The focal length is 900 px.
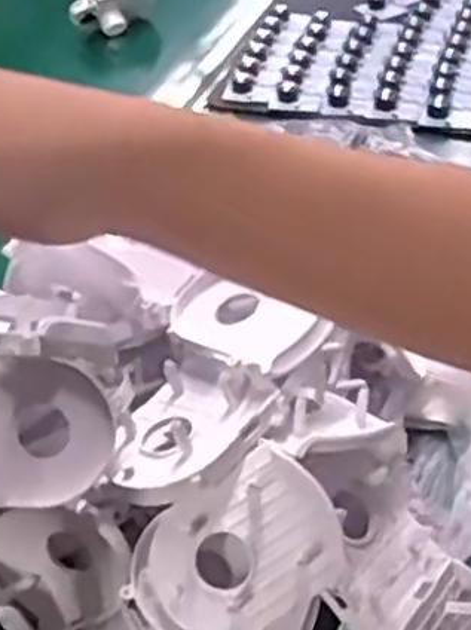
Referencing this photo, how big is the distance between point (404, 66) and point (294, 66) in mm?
104

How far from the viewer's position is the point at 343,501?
1.380 ft

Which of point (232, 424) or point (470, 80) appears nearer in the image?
point (232, 424)

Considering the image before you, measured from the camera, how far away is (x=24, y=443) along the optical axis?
0.401m

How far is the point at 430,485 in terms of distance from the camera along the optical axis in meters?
0.517

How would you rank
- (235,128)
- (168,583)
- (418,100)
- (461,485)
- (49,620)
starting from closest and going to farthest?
(235,128) → (168,583) → (49,620) → (461,485) → (418,100)

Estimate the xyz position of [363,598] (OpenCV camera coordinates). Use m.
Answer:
(0.055, 0.123, 0.395)

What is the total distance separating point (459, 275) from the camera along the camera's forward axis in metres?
0.339

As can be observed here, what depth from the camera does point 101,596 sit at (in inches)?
16.50

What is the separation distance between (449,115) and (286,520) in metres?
0.516

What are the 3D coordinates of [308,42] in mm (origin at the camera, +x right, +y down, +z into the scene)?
(74, -278, 915)

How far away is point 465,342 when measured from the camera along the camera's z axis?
1.158 feet

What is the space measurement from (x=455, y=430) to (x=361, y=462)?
0.127 metres

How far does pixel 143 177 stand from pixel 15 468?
17.3 centimetres

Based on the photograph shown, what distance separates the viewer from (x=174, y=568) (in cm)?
38.7

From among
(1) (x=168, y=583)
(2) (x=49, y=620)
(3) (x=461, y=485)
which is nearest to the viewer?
(1) (x=168, y=583)

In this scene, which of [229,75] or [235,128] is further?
[229,75]

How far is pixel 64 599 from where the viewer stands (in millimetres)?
428

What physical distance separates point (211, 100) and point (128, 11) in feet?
0.680

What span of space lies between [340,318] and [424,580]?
0.147 meters

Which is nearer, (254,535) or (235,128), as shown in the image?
(235,128)

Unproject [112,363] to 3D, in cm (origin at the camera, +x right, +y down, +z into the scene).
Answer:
(-6.2, 2.4, 45.2)

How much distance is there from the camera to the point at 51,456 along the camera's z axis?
0.399 m
